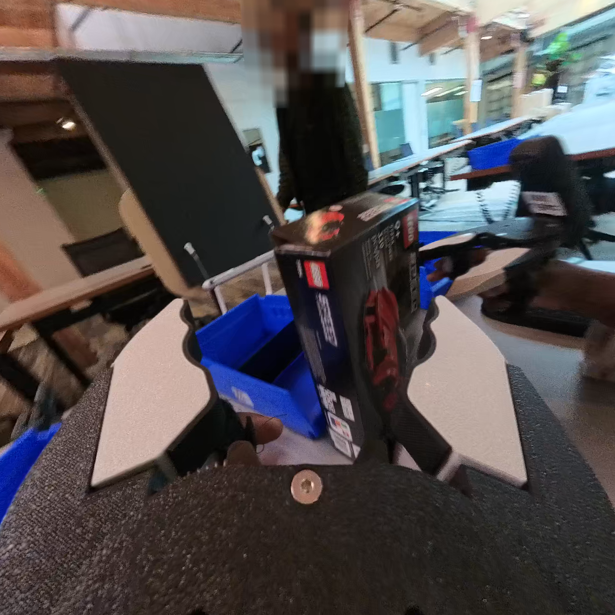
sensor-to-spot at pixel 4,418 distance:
5.7 ft
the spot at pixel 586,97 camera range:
11.7 ft
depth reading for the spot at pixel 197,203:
1.8 ft
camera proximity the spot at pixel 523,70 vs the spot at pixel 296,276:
The spot at pixel 296,276
